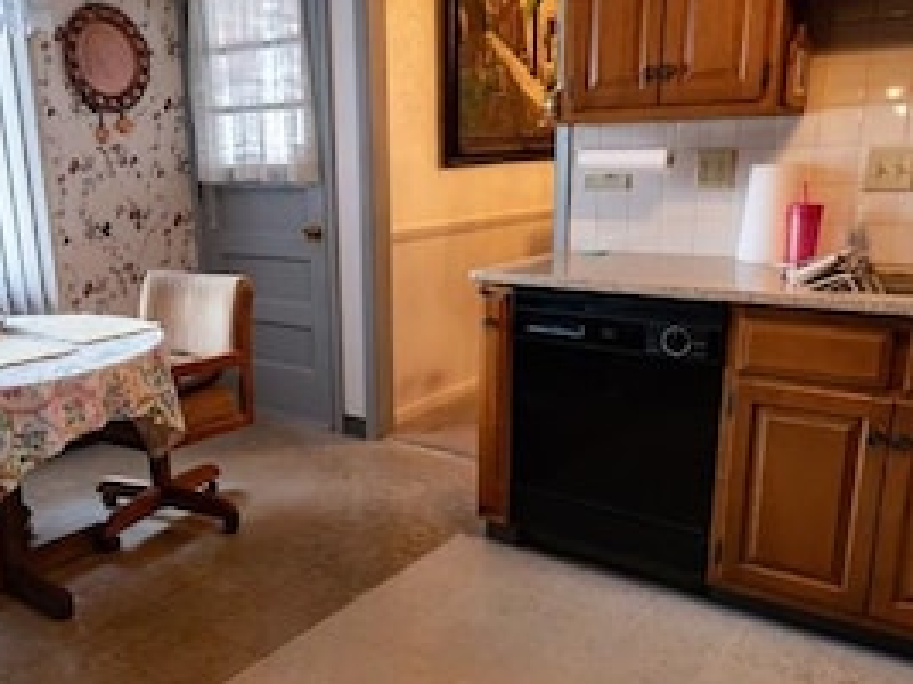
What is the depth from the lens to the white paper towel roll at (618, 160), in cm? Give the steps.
Opposite edges: (576, 161), (671, 160)
Real size across the view ~ 31.1 cm
Apparent size = sqrt((671 - 576)**2 + (161 - 160)**2) = 95 px
Focal length ~ 860 px
Depth = focal length * real size / apparent size = 860 * 31.1 / 95 = 281.5 cm
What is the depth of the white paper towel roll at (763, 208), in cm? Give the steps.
Opposite edges: (775, 162), (759, 265)
Real size across the view ~ 30.5 cm
Apparent size = sqrt((775 - 759)**2 + (265 - 162)**2) = 104 px
Depth = focal length * real size / apparent size = 860 * 30.5 / 104 = 252.2 cm
